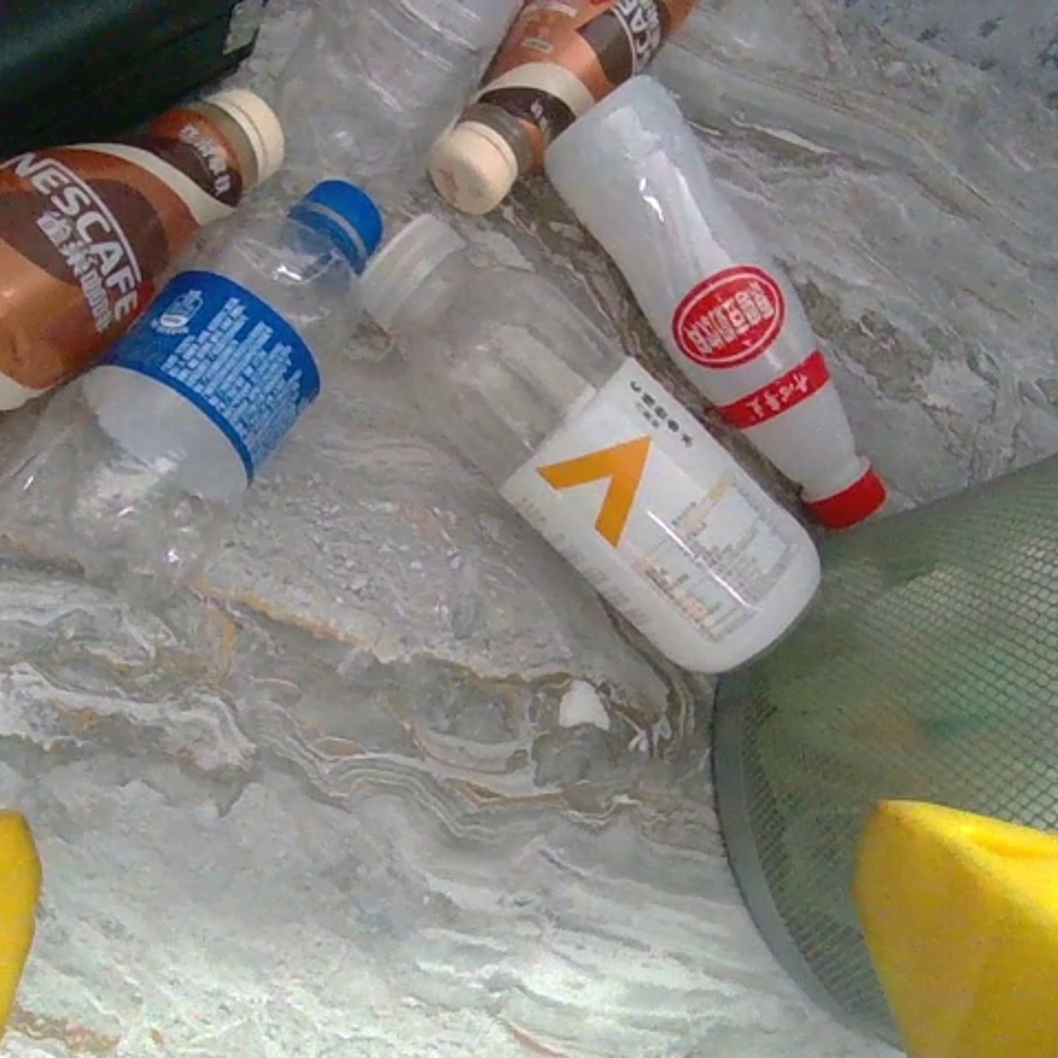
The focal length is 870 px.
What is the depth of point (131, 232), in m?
0.25
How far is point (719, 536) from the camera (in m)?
0.28
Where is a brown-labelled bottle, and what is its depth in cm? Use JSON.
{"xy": [567, 54], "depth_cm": 34.0}
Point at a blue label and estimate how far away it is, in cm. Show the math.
Position in the image: (210, 340)
Edge pixels: (152, 306), (295, 421)
Apparent span = sqrt((295 - 152)**2 + (421 - 306)**2) = 184 px
Physical span ~ 5.2 cm
Depth = focal length * physical span / apparent span = 870 * 5.2 / 184 = 24.6 cm
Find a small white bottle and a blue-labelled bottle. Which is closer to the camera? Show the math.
Small white bottle: at (587, 446), depth ~ 27.8 cm
Blue-labelled bottle: at (142, 452), depth ~ 22.6 cm
Comparison: 22.6 < 27.8
Answer: blue-labelled bottle
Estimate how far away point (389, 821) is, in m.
0.28
